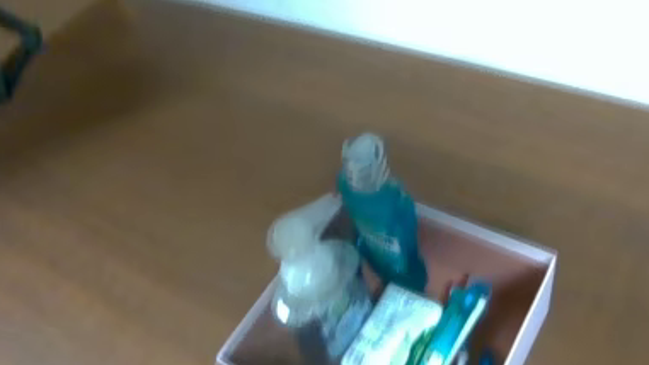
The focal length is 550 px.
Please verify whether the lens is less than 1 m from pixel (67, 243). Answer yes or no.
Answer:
Yes.
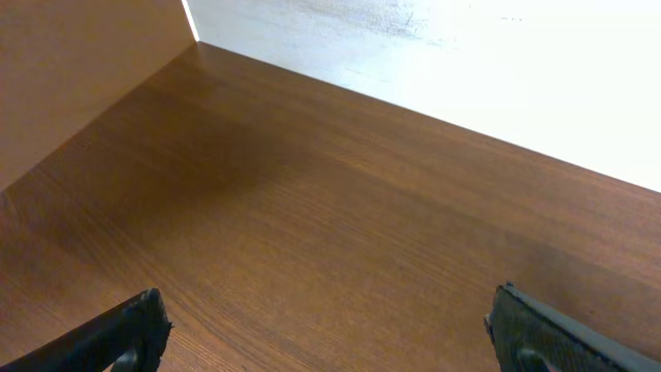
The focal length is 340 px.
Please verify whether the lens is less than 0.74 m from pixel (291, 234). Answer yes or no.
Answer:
Yes.
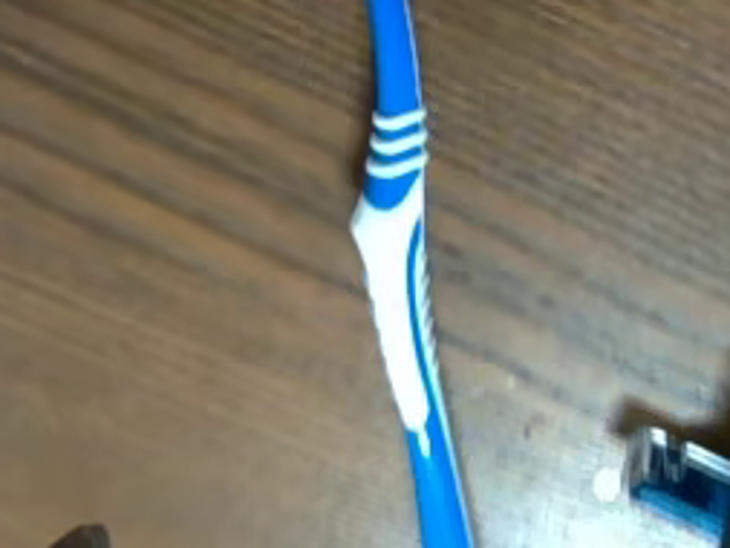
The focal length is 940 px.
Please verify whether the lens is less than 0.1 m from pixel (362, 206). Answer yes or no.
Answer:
No.
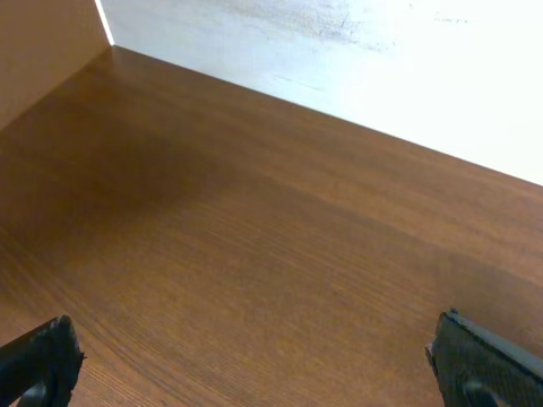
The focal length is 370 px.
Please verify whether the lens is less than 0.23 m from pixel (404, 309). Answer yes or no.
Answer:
No.
